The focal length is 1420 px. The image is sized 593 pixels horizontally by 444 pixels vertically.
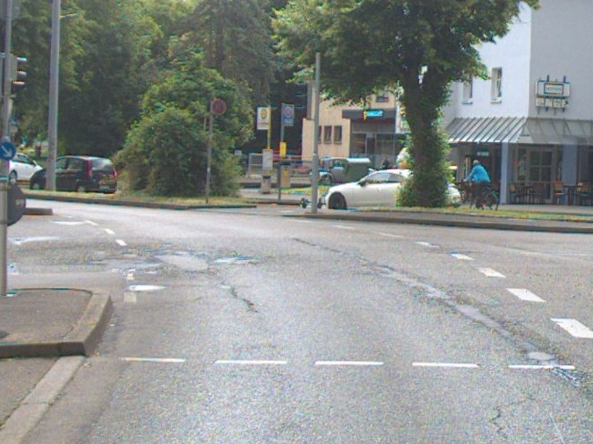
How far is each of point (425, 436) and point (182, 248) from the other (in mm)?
15118

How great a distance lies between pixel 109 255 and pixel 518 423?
1361 cm

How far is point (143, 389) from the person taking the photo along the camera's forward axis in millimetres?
9197

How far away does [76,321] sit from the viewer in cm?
1207

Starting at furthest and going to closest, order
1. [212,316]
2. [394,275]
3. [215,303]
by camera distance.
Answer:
[394,275]
[215,303]
[212,316]

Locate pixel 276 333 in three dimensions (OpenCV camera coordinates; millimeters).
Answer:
(-159, 888, 12038)

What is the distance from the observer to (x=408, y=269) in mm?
18823

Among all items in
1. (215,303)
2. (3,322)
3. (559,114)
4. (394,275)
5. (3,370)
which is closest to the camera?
(3,370)

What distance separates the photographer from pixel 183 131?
44003 mm

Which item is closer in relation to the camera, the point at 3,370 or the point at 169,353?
the point at 3,370

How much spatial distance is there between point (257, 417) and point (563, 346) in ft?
12.7

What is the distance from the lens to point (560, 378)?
9598 mm

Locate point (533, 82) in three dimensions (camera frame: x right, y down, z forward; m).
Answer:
(9.34, -5.25, 55.59)

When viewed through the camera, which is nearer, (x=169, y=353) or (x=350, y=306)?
(x=169, y=353)

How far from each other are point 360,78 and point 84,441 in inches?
1238

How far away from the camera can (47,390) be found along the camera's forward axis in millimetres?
8912

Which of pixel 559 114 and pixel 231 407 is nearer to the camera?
pixel 231 407

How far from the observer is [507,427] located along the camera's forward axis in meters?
8.02

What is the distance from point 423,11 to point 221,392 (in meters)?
29.8

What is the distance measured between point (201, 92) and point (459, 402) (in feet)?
121

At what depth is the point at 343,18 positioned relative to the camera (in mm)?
37086

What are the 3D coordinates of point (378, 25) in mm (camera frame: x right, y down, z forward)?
(2230, -5163, 38990)

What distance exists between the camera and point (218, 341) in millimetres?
11519
